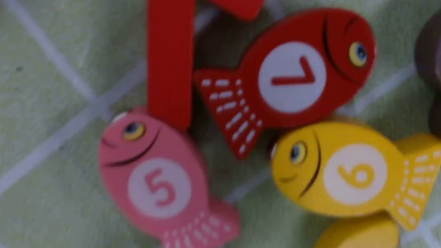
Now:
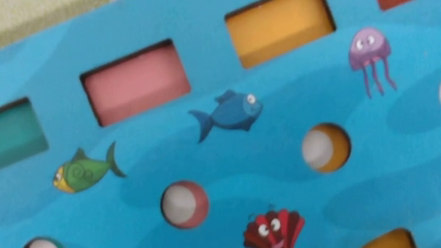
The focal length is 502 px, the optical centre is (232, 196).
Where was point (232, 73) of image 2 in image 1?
out of view
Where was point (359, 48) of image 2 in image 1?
out of view
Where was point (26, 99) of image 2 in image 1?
out of view
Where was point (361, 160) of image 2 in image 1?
out of view
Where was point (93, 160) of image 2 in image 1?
out of view
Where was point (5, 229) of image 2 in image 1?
out of view
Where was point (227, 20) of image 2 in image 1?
out of view
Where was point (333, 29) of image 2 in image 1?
out of view
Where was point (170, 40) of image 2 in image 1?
out of view
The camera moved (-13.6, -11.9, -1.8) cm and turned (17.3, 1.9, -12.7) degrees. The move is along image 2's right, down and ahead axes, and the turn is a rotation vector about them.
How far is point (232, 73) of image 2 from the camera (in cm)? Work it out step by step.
Match in image 1: out of view, so can't triangulate
Depth ≈ 13.0 cm
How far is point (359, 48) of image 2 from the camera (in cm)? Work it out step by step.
Match in image 1: out of view, so can't triangulate
Depth ≈ 13.0 cm
